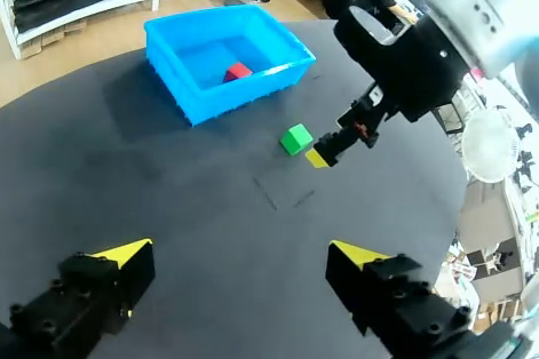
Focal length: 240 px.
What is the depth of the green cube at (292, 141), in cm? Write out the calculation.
Physical size ~ 4.1 cm
Opposite edges: (284, 148), (307, 131)
Size in the image = sqrt((307 - 284)**2 + (148 - 131)**2) = 29 px
Depth = focal length * physical size / size in the image = 240 * 4.1 / 29 = 33.9 cm
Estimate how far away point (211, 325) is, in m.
0.213
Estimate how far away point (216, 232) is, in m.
0.264
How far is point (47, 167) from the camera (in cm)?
23.4
